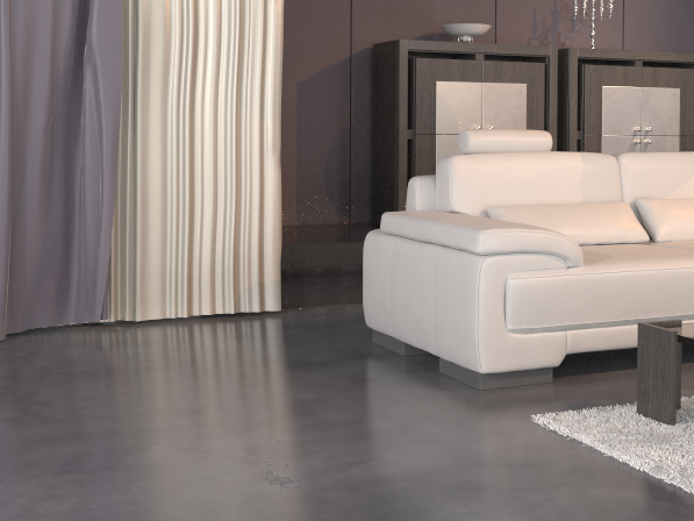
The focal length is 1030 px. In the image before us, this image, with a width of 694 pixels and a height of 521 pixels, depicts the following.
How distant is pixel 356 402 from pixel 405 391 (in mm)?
217

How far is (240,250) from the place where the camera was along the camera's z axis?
4729 millimetres

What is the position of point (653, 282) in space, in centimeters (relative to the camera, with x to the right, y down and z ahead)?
(106, 7, 356)

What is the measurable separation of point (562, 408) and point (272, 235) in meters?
1.96

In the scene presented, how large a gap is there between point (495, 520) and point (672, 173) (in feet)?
8.36

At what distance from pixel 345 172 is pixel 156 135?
183 cm

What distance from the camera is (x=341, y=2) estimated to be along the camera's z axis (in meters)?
5.99

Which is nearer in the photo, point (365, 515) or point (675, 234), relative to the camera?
point (365, 515)

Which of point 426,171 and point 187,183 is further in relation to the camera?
point 426,171

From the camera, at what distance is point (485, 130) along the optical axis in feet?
13.7

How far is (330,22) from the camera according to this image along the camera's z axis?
5978 mm

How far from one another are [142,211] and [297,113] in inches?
66.9

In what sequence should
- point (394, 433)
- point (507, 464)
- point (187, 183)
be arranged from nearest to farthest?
point (507, 464)
point (394, 433)
point (187, 183)

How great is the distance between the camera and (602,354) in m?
3.97

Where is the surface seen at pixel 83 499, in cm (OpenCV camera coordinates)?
(-60, 54, 241)

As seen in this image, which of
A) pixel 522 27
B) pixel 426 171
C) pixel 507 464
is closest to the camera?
pixel 507 464

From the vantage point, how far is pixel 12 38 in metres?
4.06

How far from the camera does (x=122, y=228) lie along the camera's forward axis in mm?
4507

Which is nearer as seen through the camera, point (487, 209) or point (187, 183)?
point (487, 209)

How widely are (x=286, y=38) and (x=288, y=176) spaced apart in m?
0.80

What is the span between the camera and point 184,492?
2458 mm

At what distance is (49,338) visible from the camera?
4.24 meters

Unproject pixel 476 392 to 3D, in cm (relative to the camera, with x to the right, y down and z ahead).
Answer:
(42, 42, 338)
